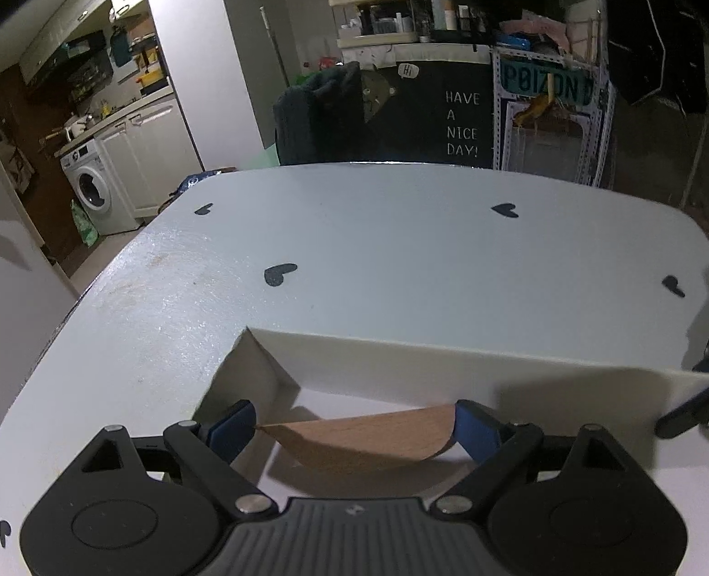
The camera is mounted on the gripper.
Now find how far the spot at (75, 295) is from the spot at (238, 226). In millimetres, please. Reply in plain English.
The spot at (238, 226) and the spot at (75, 295) sit about 820 millimetres from each other.
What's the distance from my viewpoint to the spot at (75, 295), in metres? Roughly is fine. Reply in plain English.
In this image, the depth of the spot at (75, 295) is roughly 0.75 metres.
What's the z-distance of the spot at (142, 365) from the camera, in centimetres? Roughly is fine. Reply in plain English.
The depth of the spot at (142, 365) is 21 centimetres.
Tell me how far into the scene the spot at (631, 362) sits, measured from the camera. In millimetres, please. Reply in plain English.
The spot at (631, 362) appears at a camera distance of 156 millimetres.
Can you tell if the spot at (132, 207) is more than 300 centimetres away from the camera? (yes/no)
No.
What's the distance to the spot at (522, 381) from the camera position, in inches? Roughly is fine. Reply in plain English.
The spot at (522, 381) appears at a camera distance of 5 inches.
